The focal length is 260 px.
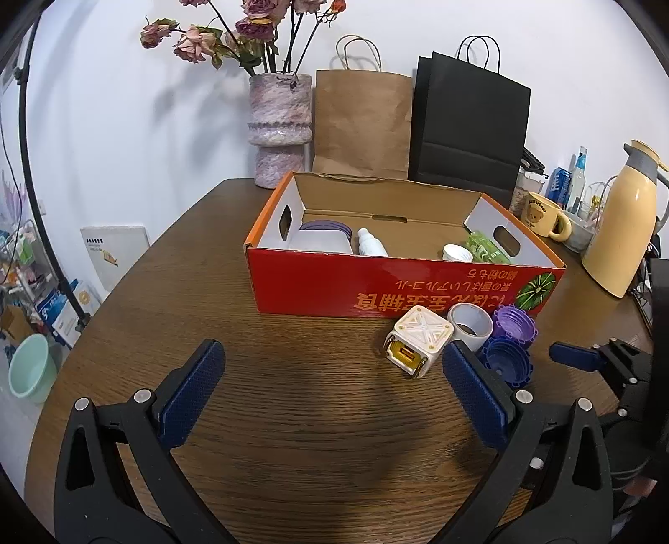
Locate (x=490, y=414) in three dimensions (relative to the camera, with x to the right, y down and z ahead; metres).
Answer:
(0.049, 0.047, 0.059)

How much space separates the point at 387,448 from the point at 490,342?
12.2cm

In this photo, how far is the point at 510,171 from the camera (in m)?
0.447

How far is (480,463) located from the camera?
11.4cm

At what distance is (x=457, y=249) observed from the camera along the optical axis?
1.016 feet

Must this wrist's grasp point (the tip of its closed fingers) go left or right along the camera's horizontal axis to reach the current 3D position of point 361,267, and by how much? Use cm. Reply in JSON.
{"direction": "right", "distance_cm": 2.1}

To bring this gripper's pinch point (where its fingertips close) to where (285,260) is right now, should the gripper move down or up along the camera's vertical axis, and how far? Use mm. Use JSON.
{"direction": "up", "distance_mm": 39}

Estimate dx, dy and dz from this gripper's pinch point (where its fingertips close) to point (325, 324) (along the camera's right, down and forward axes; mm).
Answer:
(-6, 17, 90)

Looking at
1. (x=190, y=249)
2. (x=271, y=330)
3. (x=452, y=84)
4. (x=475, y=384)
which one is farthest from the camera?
(x=452, y=84)

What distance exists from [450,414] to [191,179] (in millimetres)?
720

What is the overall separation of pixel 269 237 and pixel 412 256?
186mm

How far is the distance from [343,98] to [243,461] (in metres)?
0.568

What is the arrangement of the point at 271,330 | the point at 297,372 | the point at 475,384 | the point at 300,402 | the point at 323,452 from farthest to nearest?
the point at 271,330, the point at 297,372, the point at 300,402, the point at 323,452, the point at 475,384

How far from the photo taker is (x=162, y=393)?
0.061 metres

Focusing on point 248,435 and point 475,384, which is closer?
point 475,384

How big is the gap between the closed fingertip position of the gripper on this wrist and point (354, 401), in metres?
0.069

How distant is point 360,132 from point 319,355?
0.445 metres

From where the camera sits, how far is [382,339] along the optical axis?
209mm

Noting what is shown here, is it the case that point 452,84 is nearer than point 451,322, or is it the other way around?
point 451,322

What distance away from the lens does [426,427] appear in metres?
0.143

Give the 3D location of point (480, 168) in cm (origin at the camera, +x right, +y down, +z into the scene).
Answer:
(31.2, -20.4, 45.3)

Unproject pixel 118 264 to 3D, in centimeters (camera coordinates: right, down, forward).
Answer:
(-83.1, -0.2, 74.1)

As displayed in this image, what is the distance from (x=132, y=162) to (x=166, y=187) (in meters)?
0.154

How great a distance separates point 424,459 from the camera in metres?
0.123

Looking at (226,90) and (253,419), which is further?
(226,90)

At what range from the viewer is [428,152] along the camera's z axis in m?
0.446

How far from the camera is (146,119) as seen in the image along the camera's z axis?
47.6 centimetres
